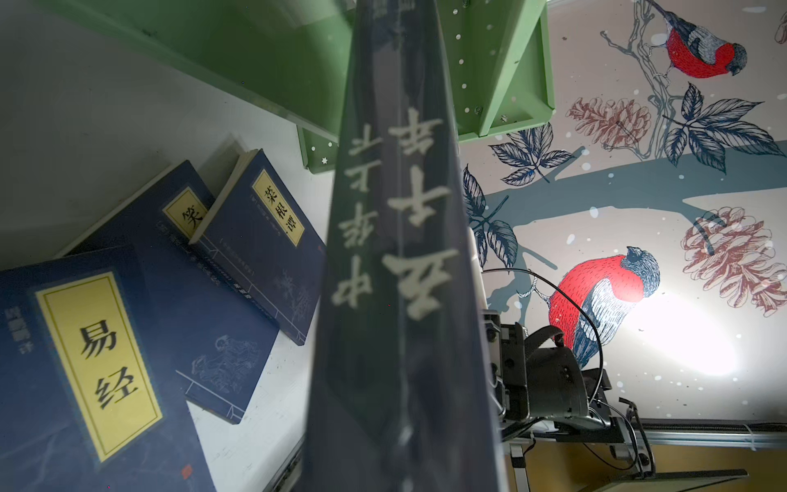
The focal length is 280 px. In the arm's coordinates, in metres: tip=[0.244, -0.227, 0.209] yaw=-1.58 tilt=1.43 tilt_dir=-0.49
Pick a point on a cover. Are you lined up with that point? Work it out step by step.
Cover: pixel (96, 426)
Going straight down, the gripper lands at: (51, 416)
Offset right in the image ≈ 0.021 m
Offset up in the image ≈ -0.003 m
Image right, in the arm's axes = (cos(yaw), sin(yaw)) = (cos(-1.58), sin(-1.58)) = (-0.009, -1.000)
Image up, in the arm's axes = (-sin(yaw), cos(yaw)) = (1.000, -0.009)
Move = offset right * image right + offset up * image up = 0.021 * (-0.009, -1.000) + (-0.003) * (1.000, -0.009) = (-0.003, -0.021) m
Target = tip + move = (0.244, -0.227) + (-0.003, -0.021) = (0.241, -0.248) m
Distance to move = sqrt((-0.003)^2 + (-0.021)^2) = 0.021 m
Lined up (within 0.02 m)? 0.021 >= 0.02, so no
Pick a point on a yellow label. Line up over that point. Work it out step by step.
Yellow label: pixel (83, 310)
Going straight down, the gripper lands at: (51, 416)
Offset right in the image ≈ -0.012 m (as if seen from straight overhead; perspective puts the point's pixel right of the landing spot)
Offset up in the image ≈ 0.046 m
Image right, in the arm's axes = (cos(yaw), sin(yaw)) = (cos(-1.58), sin(-1.58)) = (-0.009, -1.000)
Image up, in the arm's axes = (-sin(yaw), cos(yaw)) = (1.000, -0.009)
Move = offset right * image right + offset up * image up = -0.012 * (-0.009, -1.000) + 0.046 * (1.000, -0.009) = (0.046, 0.012) m
Target = tip + move = (0.244, -0.227) + (0.046, 0.012) = (0.290, -0.215) m
Distance to move = sqrt(0.046^2 + 0.012^2) = 0.048 m
Lined up to begin with (within 0.02 m)? 0.048 >= 0.02, so no
